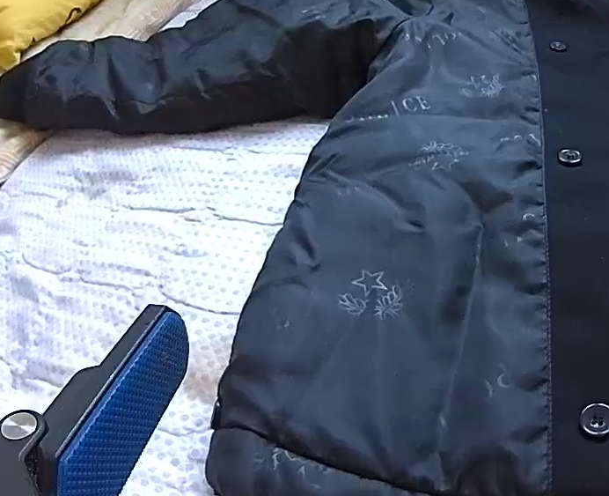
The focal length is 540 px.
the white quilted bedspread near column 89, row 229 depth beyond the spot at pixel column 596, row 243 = 144 mm.
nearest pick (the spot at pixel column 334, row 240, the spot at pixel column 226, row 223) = The spot at pixel column 334, row 240.
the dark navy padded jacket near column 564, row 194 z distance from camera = 266 mm.
